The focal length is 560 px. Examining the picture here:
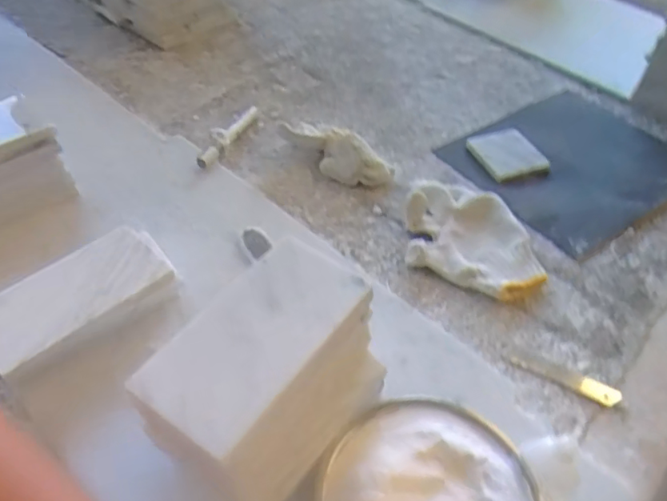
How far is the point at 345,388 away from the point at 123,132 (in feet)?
1.510

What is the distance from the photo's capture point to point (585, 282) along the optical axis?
1.894ft

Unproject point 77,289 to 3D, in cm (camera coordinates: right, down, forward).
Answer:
(-21.5, 3.2, 46.9)

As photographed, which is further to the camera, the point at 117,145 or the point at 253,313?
the point at 117,145

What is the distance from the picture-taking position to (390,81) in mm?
812

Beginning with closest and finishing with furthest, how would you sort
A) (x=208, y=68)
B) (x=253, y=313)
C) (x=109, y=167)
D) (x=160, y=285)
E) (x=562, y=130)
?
(x=253, y=313), (x=160, y=285), (x=109, y=167), (x=562, y=130), (x=208, y=68)

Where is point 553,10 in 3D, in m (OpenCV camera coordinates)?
(0.398, -0.434, 1.010)

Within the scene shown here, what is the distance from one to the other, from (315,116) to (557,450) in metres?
0.521

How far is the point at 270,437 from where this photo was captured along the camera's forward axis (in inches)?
13.21

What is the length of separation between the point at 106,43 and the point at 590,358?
0.753 meters

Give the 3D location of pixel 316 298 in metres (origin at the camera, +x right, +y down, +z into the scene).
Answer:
(-0.011, 0.032, 0.369)

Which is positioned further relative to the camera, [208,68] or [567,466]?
[208,68]

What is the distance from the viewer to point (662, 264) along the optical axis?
1.966ft

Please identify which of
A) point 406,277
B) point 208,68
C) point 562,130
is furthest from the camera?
point 208,68

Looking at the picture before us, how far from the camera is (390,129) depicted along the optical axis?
2.413 feet

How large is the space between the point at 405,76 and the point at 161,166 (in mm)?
385

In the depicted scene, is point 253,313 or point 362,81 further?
point 362,81

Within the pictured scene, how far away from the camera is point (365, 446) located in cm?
40.0

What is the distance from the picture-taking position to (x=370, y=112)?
75.9 cm

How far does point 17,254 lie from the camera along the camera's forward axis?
0.564m

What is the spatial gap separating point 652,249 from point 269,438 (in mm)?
488

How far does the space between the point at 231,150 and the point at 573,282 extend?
1.356 feet

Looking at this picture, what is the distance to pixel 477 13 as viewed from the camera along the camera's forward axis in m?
1.053
